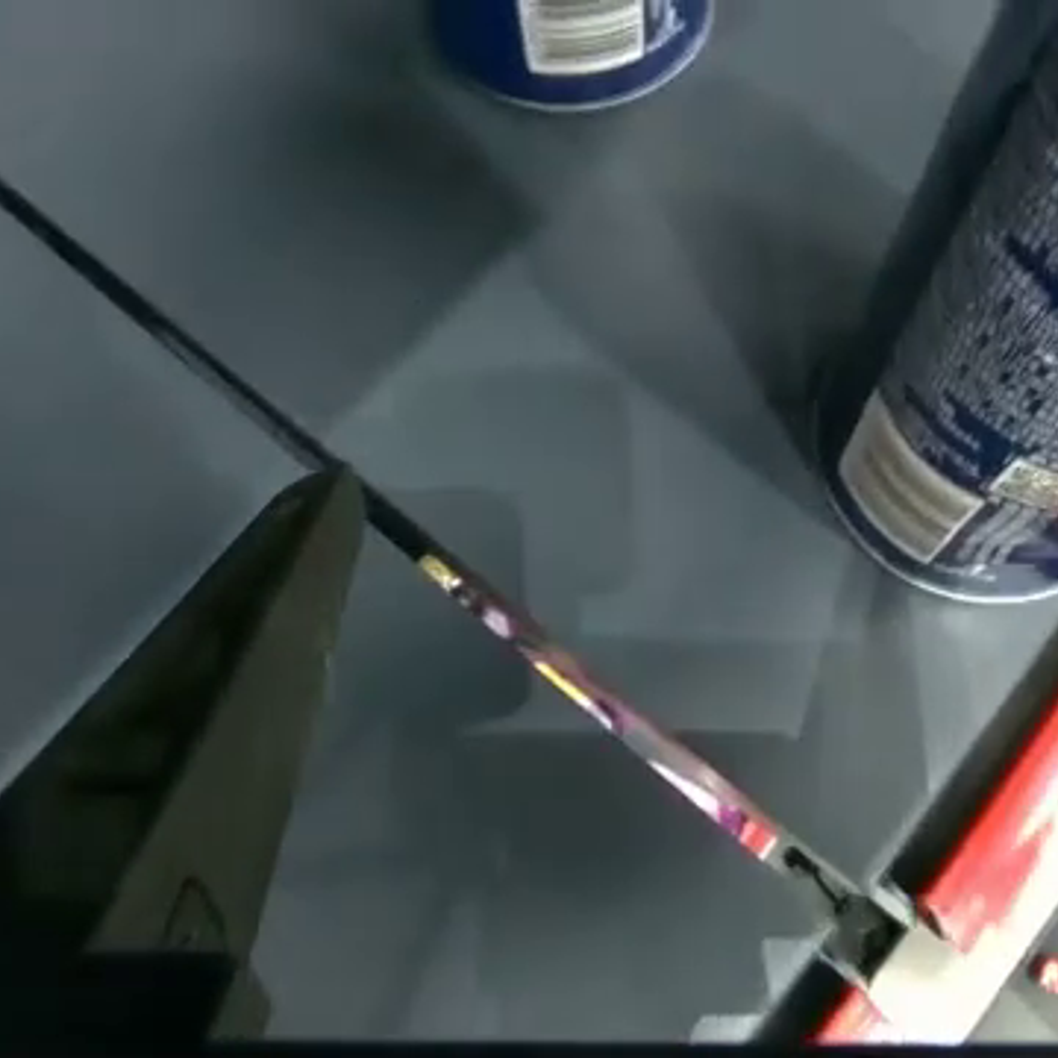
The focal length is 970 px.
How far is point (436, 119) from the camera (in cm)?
21.5
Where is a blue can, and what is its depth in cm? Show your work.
Location: (556, 54)
Edges: (445, 55), (695, 55)
Size in the image = 695 − 445 = 250 px
Physical size ≈ 5.5 cm
Depth = focal length × physical size ÷ size in the image = 970 × 5.5 ÷ 250 = 21.3 cm
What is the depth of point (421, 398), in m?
0.20
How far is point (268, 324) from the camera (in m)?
0.20
